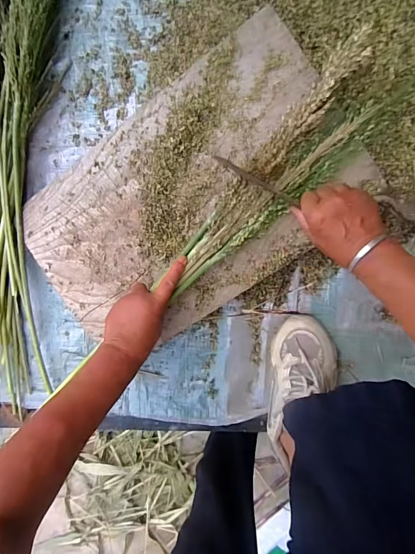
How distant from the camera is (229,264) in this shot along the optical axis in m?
0.522

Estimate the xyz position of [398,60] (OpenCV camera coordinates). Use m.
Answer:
(0.250, -0.288, 0.471)

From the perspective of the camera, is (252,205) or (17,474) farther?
(252,205)

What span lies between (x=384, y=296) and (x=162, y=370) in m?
0.361

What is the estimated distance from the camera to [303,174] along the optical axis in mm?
479

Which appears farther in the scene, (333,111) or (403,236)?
(403,236)

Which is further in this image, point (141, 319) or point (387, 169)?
point (387, 169)

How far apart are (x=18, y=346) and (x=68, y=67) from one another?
0.476 meters

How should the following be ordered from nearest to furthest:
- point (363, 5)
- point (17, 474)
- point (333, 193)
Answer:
point (17, 474) → point (333, 193) → point (363, 5)

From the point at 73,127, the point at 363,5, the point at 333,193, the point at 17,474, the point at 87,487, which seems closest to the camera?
the point at 17,474

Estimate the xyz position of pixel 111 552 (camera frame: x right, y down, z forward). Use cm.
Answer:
(-34.8, 97.7, 127.7)

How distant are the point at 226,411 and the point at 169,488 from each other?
0.783 meters

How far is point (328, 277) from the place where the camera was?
0.555 m

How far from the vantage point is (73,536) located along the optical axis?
1283mm

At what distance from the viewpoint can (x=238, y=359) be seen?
1.906 feet

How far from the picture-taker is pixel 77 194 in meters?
0.512

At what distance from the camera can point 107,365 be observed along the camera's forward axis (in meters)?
0.406

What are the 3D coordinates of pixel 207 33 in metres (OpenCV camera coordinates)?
(-0.001, -0.361, 0.498)

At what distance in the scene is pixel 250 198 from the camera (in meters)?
0.482

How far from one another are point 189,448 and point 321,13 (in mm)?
1185

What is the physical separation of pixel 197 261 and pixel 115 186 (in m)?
0.171

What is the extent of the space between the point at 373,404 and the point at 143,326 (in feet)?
0.862

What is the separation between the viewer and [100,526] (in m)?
1.260
